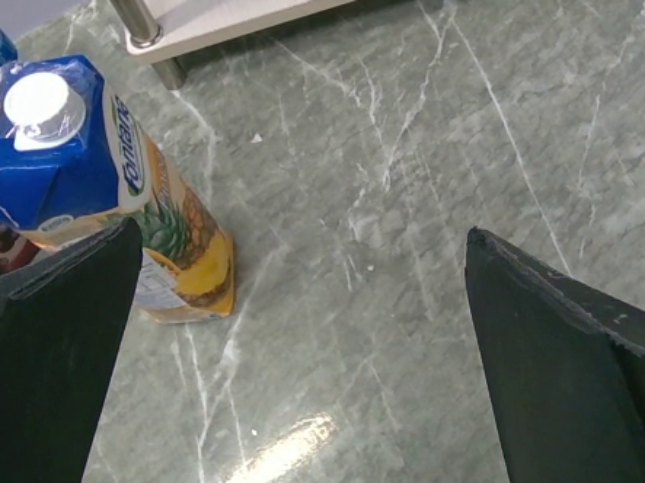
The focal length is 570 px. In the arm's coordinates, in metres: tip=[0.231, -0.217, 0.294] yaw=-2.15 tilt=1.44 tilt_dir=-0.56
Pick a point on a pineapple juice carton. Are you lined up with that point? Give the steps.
Pineapple juice carton: pixel (53, 156)
Where the gripper would land, going straight down: (365, 413)
Offset right in the picture ≈ -0.122 m
Offset up in the picture ≈ 0.071 m
Picture right, in the arm's axes = (cos(yaw), sin(yaw)) = (cos(-2.15), sin(-2.15)) = (-0.547, -0.837)
Picture up, in the arm's axes = (-sin(yaw), cos(yaw)) = (0.837, -0.547)
Move = offset right * picture right + offset up * picture up = -0.122 * (-0.547, -0.837) + 0.071 * (0.837, -0.547) = (0.126, 0.063) m
Target = tip + move = (0.231, -0.217) + (0.126, 0.063) = (0.357, -0.154) m
Distance to move = sqrt(0.126^2 + 0.063^2) = 0.141 m
Lined up (within 0.02 m)? 0.141 >= 0.02, so no
